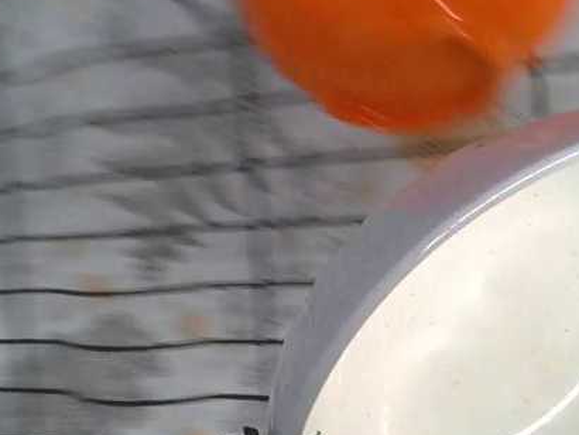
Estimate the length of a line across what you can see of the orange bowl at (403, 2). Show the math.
True size ≈ 9.1 cm
Edges: (246, 20), (559, 20)
Size in the image = 559 - 246 = 313 px
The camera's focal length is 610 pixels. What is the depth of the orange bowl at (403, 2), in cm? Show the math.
Depth = focal length * true size / size in the image = 610 * 9.1 / 313 = 17.7 cm
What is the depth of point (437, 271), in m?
0.117
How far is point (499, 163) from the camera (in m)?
0.076
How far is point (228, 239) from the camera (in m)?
0.300
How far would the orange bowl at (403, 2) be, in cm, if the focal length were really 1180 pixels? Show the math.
Depth = focal length * true size / size in the image = 1180 * 9.1 / 313 = 34.3 cm
